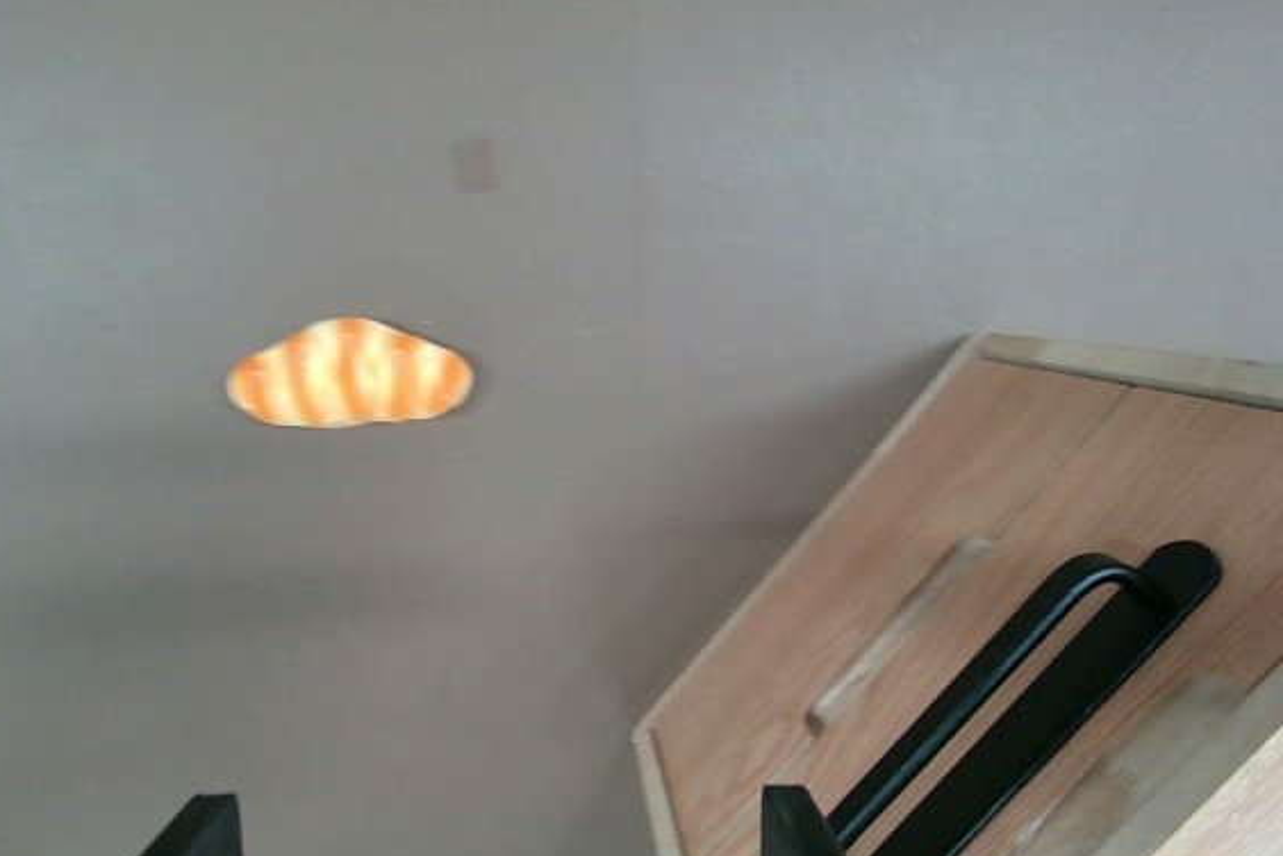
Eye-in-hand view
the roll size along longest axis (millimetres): 144
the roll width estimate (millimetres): 65
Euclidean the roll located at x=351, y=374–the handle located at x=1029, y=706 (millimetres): 389
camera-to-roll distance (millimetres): 526
